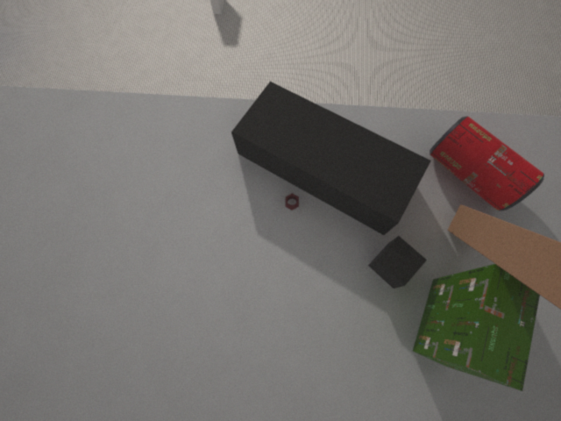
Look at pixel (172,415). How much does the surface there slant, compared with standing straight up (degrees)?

about 90°

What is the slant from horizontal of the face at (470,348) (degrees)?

about 90°

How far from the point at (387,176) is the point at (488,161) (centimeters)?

about 12.6 cm

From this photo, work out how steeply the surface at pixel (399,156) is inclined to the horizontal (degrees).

about 0°

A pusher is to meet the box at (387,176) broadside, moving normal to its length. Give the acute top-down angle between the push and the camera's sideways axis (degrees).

about 54°

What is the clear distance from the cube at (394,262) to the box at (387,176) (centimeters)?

about 1.1 cm

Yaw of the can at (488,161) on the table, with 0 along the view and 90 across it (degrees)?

about 38°

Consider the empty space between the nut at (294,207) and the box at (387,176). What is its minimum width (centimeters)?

about 1.5 cm

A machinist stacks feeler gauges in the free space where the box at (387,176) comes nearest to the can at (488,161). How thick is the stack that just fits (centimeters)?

about 3.2 cm

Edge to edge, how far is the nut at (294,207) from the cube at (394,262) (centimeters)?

about 12.1 cm

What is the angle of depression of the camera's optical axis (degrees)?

about 71°

